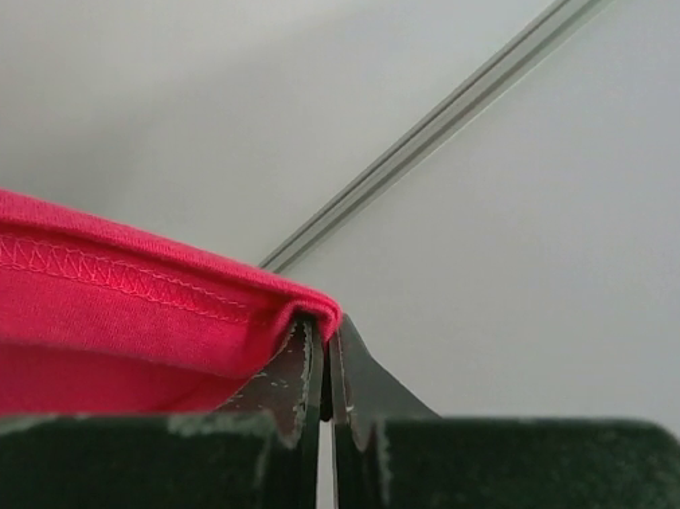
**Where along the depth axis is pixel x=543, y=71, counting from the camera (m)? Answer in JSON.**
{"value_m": 0.574}

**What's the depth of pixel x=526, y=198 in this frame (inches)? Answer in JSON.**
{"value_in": 22.0}

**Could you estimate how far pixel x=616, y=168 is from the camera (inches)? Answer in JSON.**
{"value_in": 20.2}

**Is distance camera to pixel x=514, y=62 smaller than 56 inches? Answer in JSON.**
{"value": true}

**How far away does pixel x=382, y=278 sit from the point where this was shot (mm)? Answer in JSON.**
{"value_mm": 651}

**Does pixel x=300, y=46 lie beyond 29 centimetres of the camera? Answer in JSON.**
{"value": true}

